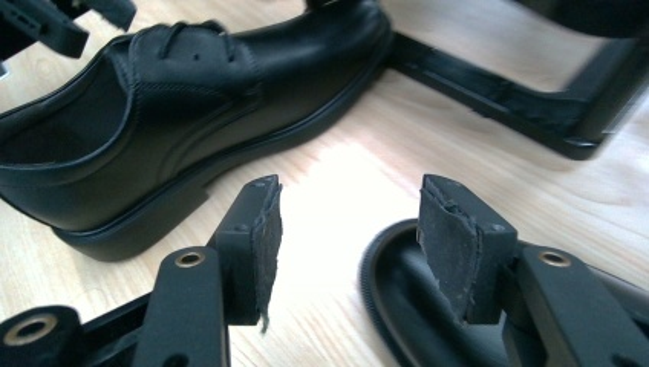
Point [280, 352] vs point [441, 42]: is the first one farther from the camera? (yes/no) no
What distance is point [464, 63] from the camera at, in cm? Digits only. 24.7
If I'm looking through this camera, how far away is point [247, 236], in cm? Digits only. 7.0
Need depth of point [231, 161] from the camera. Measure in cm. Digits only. 23.4
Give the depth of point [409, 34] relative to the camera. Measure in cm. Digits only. 29.4
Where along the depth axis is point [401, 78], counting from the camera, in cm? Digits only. 26.8
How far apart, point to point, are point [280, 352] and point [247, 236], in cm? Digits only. 13.8
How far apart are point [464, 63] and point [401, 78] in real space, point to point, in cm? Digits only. 4.7
